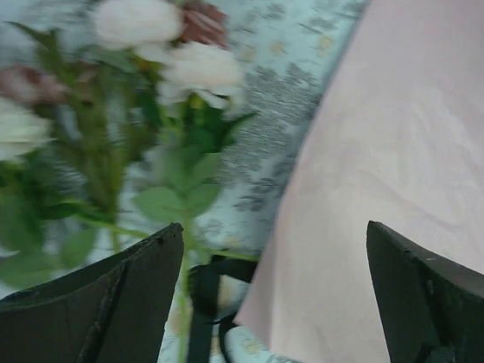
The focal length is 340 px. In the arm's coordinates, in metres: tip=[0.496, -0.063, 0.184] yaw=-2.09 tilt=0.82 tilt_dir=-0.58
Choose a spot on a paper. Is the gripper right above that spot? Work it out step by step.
Paper: at (426, 144)
Spot straight below the gripper: (262, 197)
Gap right in the picture ≈ 0.165 m
Gap up in the picture ≈ 0.053 m
Picture right, in the arm's axes = (cos(yaw), sin(yaw)) = (cos(-2.09), sin(-2.09)) = (-0.496, -0.868)
Picture up, in the arm's axes = (-sin(yaw), cos(yaw)) = (0.868, -0.496)
Move = gap right × picture right + gap up × picture up = 0.165 × (-0.496, -0.868) + 0.053 × (0.868, -0.496) = (-0.036, -0.170) m
Goal = tip + move = (0.496, -0.063) + (-0.036, -0.170) = (0.460, -0.233) m
Distance to move = √((-0.036)² + (-0.170)²) = 0.174 m
Lined up (within 0.02 m)? 0.174 ≥ 0.02, so no
